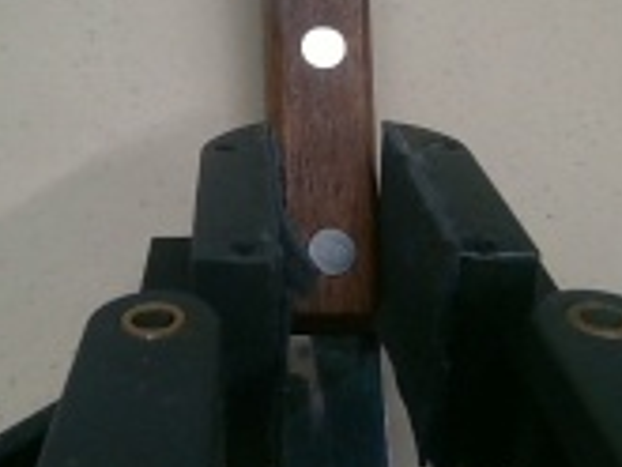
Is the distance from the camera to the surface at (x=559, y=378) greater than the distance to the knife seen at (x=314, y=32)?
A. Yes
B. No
B
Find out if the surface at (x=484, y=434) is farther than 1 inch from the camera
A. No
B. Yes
B
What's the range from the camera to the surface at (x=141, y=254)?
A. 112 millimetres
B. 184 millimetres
A
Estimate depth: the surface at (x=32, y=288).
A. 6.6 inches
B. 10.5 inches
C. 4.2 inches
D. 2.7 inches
C
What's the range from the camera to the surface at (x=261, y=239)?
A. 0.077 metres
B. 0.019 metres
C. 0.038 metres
A
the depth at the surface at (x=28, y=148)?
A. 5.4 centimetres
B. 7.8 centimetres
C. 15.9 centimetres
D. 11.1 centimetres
D
